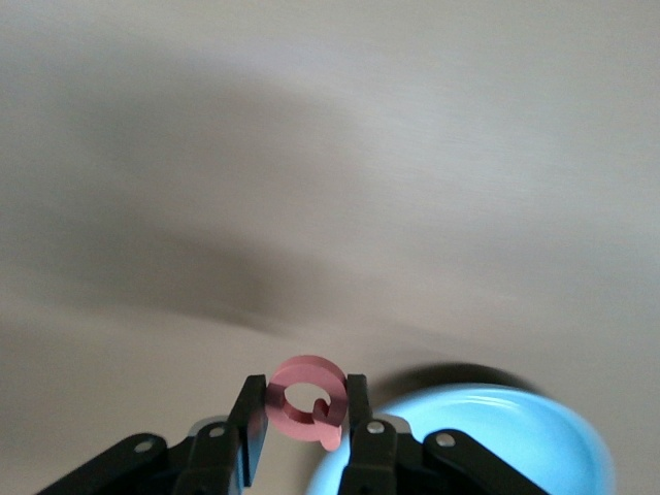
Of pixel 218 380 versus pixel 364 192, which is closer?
pixel 364 192

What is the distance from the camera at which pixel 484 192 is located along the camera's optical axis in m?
0.221

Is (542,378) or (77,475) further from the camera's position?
(542,378)

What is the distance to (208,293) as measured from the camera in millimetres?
228

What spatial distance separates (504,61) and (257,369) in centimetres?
22.0

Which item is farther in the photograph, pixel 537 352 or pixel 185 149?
pixel 537 352

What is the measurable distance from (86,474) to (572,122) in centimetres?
25.3

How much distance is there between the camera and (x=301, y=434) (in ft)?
0.499

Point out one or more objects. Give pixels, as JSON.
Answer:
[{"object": "blue plate", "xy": [495, 444]}]

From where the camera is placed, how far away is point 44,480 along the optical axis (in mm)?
260

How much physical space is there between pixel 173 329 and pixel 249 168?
10.5 centimetres

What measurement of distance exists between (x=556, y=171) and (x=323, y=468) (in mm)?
230

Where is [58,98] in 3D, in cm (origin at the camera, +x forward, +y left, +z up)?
(19.2, 13.3, 7.3)

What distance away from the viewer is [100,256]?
0.712 ft

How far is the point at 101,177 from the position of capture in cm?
20.5

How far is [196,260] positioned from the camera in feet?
0.727

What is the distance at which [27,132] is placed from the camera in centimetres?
19.6

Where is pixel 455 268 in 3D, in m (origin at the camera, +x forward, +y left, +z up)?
(0.234, -0.072, -0.011)
